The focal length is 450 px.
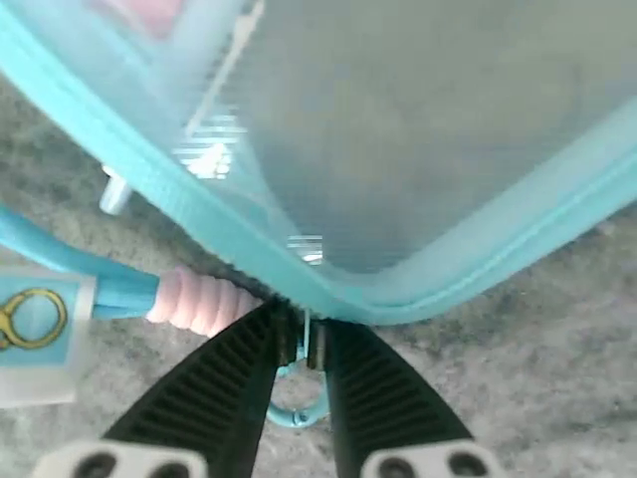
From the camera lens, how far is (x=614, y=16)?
0.289 ft

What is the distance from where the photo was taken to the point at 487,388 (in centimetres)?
11.7

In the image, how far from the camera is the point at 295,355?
119mm

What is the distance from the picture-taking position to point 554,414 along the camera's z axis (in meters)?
0.12

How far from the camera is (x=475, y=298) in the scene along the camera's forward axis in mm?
110

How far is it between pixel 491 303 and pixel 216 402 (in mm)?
68

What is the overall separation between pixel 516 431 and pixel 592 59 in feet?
0.30

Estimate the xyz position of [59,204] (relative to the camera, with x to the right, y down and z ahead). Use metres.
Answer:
(-0.074, -0.010, 0.123)

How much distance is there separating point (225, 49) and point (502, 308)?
0.294ft

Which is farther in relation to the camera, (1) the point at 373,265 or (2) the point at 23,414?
(2) the point at 23,414

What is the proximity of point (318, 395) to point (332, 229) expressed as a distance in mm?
50

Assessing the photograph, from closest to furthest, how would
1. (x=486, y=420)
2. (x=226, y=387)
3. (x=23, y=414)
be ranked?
1. (x=226, y=387)
2. (x=486, y=420)
3. (x=23, y=414)

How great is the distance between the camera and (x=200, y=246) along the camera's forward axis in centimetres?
12.2

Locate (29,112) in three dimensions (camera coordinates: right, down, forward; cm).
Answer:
(-7.8, -3.3, 11.7)

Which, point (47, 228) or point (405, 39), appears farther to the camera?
point (47, 228)

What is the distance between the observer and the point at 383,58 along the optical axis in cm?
9.8

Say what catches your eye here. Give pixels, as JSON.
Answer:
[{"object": "blue strap", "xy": [110, 289]}, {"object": "paper tag", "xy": [35, 334]}, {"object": "pink ribbed bead", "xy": [204, 302]}]

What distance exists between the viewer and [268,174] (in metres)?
0.11
